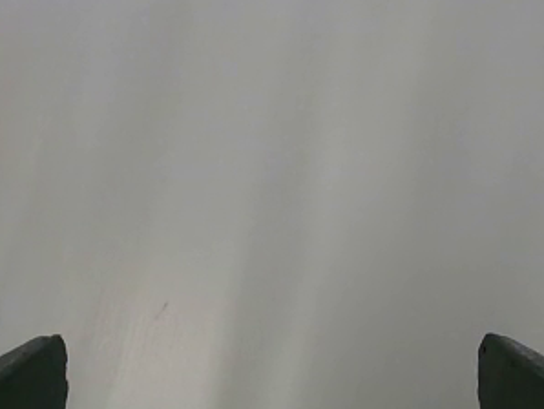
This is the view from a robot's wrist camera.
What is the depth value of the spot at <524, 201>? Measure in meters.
It's about 0.298 m away.
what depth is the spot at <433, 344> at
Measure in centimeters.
Its depth is about 28.4 cm.
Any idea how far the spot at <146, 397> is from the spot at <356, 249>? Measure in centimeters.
Approximately 11.7 cm.
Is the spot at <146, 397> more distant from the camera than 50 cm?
No
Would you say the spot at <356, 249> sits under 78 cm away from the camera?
Yes
